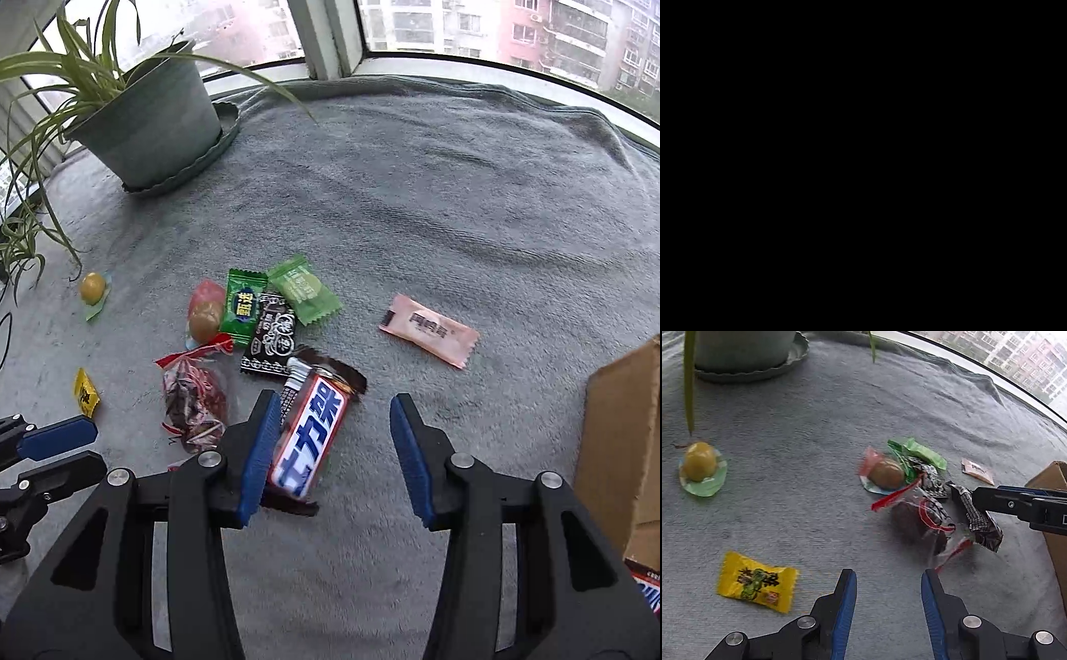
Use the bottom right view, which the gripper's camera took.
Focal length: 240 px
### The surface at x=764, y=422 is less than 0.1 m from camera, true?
No.

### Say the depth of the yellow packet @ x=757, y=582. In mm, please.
127 mm.

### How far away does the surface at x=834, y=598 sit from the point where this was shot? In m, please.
0.092 m.

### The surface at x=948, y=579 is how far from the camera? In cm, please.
17.9 cm.

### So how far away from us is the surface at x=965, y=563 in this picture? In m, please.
0.192 m.

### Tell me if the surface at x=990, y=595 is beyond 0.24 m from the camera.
No.

